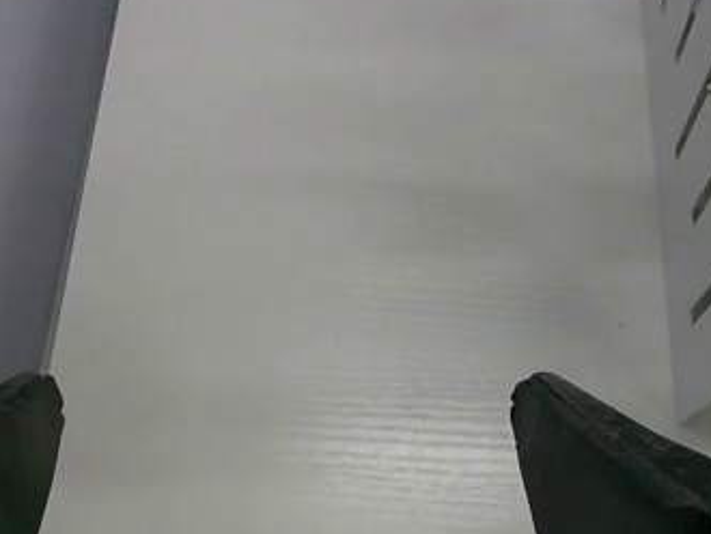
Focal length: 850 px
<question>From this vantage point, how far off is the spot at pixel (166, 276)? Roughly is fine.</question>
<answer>37 cm</answer>
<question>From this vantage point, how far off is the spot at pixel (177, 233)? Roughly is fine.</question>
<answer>38 cm</answer>
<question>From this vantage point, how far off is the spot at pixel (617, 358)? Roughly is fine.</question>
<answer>33 cm</answer>
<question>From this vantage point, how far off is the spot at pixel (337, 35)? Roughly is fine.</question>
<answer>39 cm</answer>
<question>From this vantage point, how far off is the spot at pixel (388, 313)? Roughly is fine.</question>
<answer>35 cm</answer>
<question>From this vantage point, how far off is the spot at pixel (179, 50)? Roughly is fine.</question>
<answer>41 cm</answer>
